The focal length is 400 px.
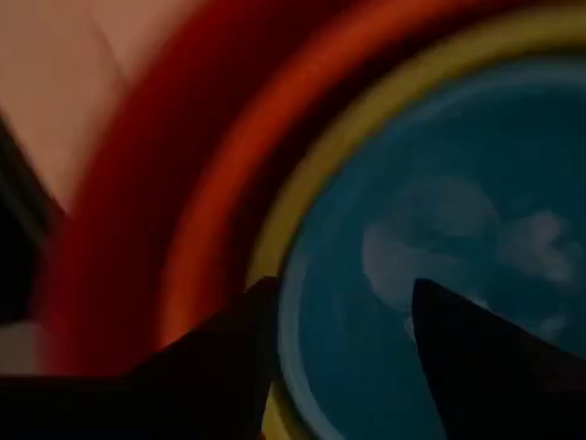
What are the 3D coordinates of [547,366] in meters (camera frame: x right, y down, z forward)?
(0.039, 0.022, 0.059)

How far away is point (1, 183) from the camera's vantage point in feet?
0.64

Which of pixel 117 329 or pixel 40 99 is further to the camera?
pixel 40 99

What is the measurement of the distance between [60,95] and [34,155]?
0.03 metres

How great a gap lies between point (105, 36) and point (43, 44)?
2.7 centimetres

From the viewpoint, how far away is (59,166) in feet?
0.63

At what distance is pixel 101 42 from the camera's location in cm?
17.4

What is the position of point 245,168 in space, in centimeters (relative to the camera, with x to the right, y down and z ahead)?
(-1.2, -1.3, 10.0)

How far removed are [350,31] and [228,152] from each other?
40 mm

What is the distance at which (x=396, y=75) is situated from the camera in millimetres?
102

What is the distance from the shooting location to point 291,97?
9.4 centimetres

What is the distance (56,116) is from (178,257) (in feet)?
0.40

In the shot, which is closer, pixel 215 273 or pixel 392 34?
pixel 392 34

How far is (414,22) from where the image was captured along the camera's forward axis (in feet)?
0.30

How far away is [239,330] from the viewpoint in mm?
72

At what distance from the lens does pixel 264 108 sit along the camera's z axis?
0.312 feet

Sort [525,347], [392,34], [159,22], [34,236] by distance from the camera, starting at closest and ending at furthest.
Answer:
[525,347] → [392,34] → [159,22] → [34,236]
